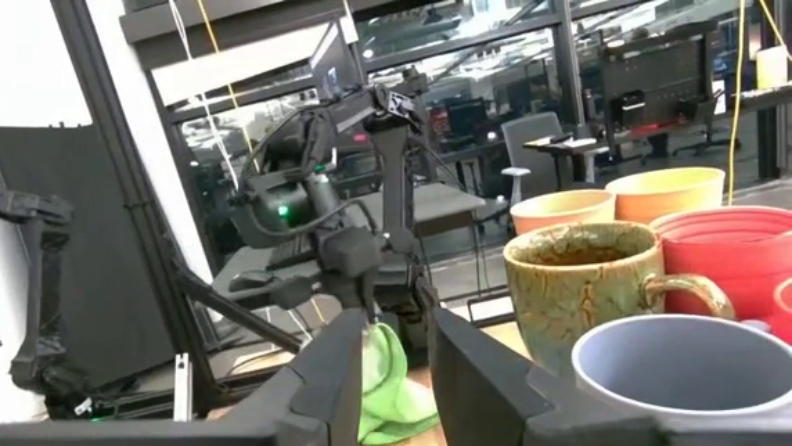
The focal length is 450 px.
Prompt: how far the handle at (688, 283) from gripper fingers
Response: 9.1 in

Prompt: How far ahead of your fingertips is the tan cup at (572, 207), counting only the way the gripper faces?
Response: 11.6 in

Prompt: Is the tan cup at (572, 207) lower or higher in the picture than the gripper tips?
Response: higher

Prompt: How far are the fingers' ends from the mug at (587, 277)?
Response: 8.4 in

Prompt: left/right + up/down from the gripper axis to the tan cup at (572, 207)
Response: 7.2 in to the right / 2.0 in down

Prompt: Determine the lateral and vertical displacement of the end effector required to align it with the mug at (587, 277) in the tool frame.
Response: 5.2 in to the right / 2.3 in down

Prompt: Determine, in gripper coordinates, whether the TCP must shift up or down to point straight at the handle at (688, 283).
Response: down

